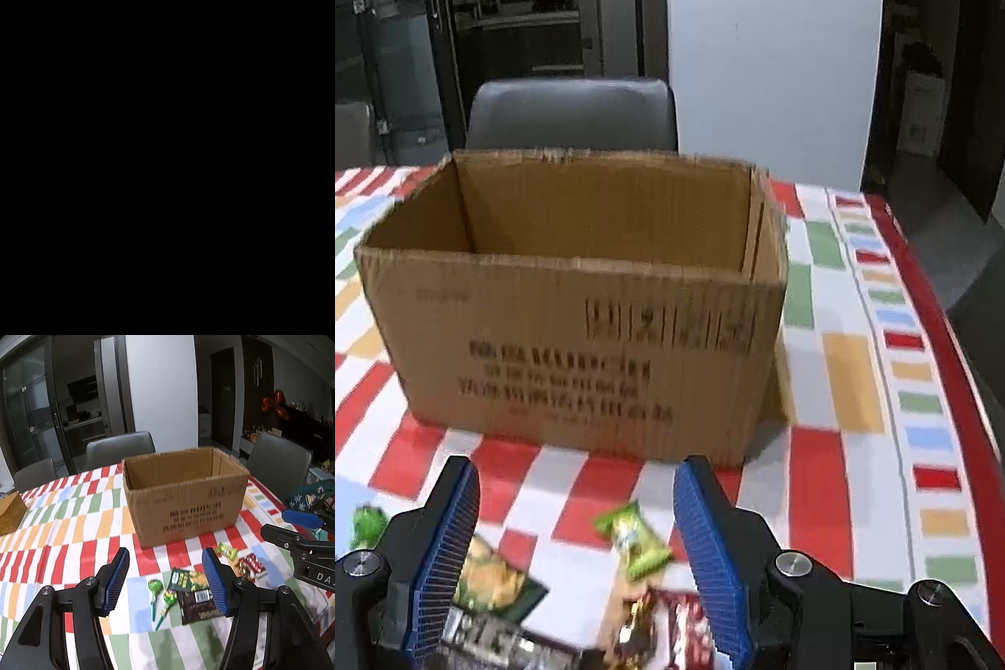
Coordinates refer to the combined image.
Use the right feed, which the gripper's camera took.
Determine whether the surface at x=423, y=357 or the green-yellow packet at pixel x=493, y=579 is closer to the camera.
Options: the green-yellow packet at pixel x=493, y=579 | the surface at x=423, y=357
the green-yellow packet at pixel x=493, y=579
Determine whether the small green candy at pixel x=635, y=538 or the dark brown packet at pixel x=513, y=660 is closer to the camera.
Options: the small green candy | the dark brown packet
the dark brown packet
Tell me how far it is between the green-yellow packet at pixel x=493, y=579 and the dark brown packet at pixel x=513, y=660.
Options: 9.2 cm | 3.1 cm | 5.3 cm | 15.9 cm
5.3 cm
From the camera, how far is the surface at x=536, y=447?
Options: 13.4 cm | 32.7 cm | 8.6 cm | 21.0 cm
32.7 cm
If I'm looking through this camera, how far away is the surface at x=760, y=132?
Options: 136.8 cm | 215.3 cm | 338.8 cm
136.8 cm
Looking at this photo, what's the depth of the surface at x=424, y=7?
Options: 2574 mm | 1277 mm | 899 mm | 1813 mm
1277 mm
